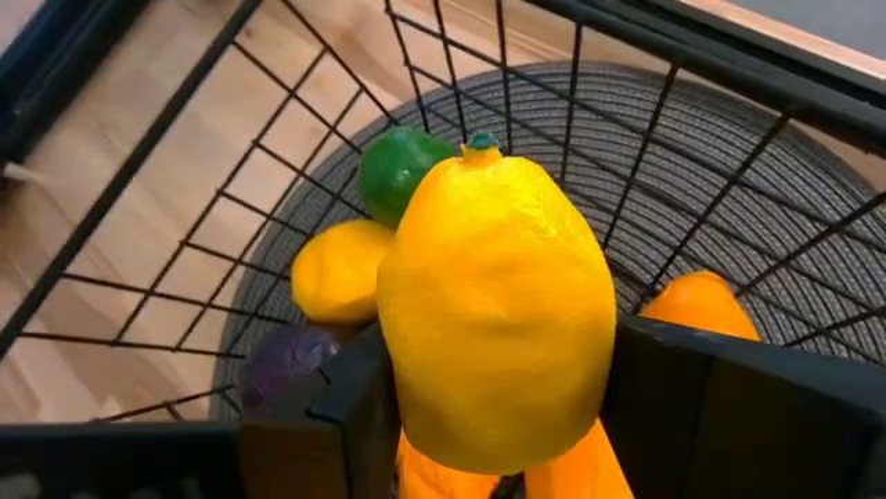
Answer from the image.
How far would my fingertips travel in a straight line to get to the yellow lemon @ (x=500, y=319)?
3.2 cm.
